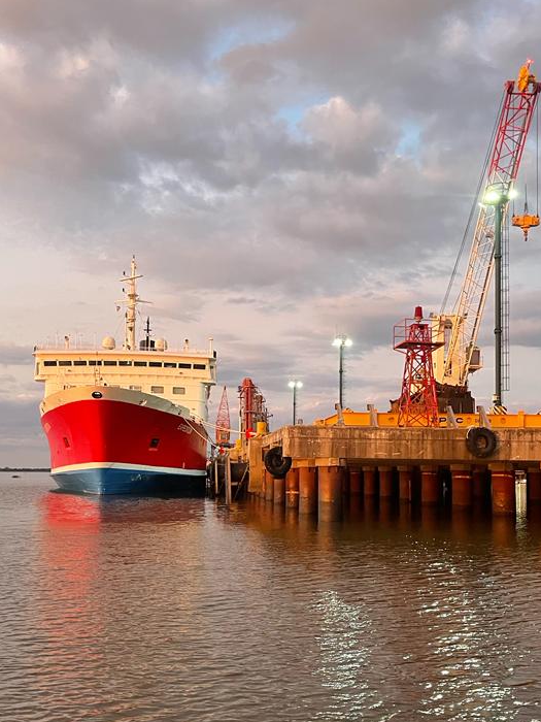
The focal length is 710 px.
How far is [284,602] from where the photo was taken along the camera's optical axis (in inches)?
613

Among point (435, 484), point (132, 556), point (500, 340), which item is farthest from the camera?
point (500, 340)

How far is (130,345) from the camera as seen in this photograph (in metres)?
69.3

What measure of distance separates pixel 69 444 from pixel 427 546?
36990mm

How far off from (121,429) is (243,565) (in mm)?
30423

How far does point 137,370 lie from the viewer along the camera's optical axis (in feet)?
207

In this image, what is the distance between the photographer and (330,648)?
38.2ft

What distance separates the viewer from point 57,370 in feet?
209

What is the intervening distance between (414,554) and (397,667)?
1196cm

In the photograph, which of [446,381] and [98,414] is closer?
[98,414]

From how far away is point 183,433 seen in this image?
55.8 m

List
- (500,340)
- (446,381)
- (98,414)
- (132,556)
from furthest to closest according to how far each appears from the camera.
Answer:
(446,381) > (500,340) > (98,414) > (132,556)

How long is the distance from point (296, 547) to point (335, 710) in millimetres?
15881

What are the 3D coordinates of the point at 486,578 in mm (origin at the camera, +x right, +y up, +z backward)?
(5672, -5694, -18220)

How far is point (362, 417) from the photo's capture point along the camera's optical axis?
37542 mm

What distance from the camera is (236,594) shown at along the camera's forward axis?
1663 cm

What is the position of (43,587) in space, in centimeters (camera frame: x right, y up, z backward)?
(-576, -575, -1776)

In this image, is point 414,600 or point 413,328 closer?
point 414,600

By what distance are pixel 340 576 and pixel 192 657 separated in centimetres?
812

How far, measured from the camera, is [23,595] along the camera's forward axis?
16.7m

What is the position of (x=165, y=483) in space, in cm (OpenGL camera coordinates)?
(-824, -964, -5547)

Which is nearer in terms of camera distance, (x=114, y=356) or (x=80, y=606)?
(x=80, y=606)

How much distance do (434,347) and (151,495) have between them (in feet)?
89.4
